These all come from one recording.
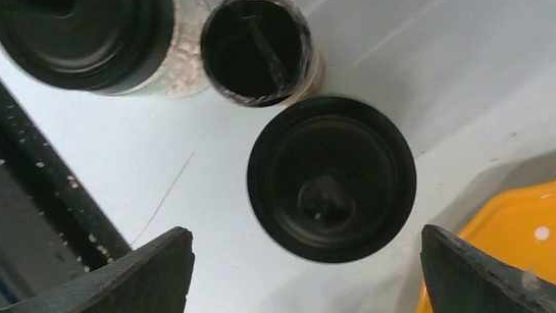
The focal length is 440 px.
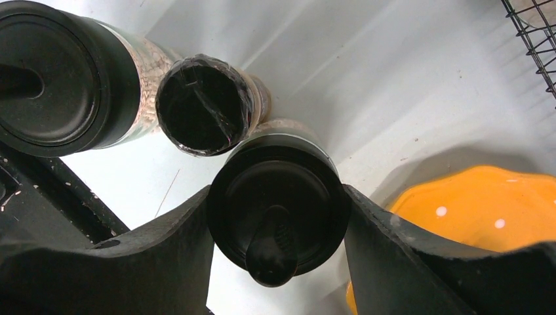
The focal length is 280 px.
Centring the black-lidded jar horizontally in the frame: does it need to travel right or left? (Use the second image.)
Right.
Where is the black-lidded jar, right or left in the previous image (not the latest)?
Left.
